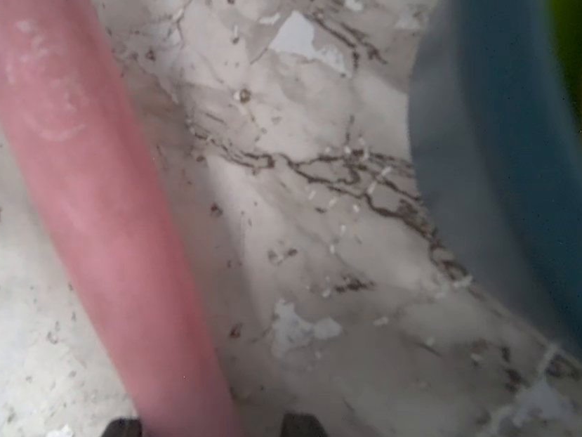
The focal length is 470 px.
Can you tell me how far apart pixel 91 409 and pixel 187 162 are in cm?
5.5

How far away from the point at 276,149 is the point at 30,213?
0.059 meters

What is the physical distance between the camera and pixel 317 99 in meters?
0.105

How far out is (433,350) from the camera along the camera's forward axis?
104mm

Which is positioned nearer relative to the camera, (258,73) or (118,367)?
(118,367)

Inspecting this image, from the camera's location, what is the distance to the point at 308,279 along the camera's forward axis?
0.103 meters

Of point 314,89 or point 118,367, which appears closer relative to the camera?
point 118,367

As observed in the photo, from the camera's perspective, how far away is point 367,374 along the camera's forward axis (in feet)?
0.340

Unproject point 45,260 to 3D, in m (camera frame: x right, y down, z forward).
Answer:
(-0.056, 0.009, 0.101)

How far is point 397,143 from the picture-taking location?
10.5 cm

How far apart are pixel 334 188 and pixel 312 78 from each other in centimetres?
2.3

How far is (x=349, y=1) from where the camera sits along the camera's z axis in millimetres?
105

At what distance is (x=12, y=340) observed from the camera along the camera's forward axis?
0.100 metres

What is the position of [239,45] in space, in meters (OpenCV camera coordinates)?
(-0.012, -0.037, 0.104)

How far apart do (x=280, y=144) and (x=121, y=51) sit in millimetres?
42

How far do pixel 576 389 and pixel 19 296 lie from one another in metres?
0.116

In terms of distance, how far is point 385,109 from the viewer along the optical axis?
0.345 ft

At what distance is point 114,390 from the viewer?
0.101 metres

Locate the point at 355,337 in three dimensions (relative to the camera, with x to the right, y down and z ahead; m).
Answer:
(0.012, 0.022, 0.104)
